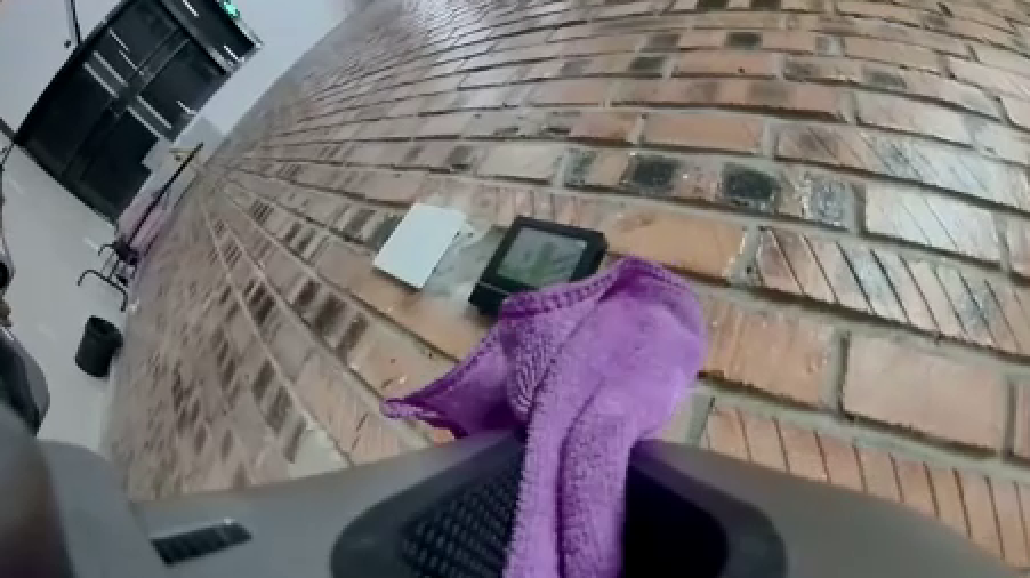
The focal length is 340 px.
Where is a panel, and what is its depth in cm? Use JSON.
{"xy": [533, 263], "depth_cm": 26.6}
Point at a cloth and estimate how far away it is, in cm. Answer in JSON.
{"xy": [576, 414], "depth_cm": 8.9}
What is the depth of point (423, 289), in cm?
31.5
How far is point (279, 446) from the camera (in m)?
0.283
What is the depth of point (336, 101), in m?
0.903
